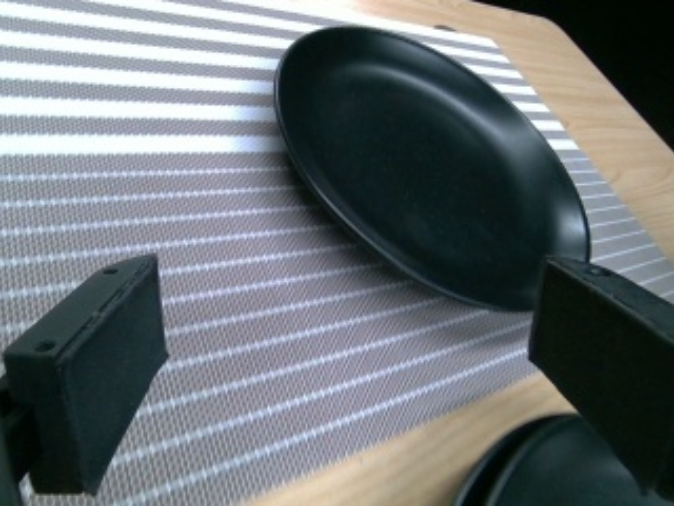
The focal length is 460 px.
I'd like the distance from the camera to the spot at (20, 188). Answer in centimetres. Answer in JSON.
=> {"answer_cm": 17.0}
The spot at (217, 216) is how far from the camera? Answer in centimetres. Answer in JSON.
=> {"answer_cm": 20.6}
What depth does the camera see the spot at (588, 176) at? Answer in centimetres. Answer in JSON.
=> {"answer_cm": 40.0}
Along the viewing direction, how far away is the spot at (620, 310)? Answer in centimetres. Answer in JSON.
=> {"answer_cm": 7.6}
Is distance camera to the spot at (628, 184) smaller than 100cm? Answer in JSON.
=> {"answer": true}
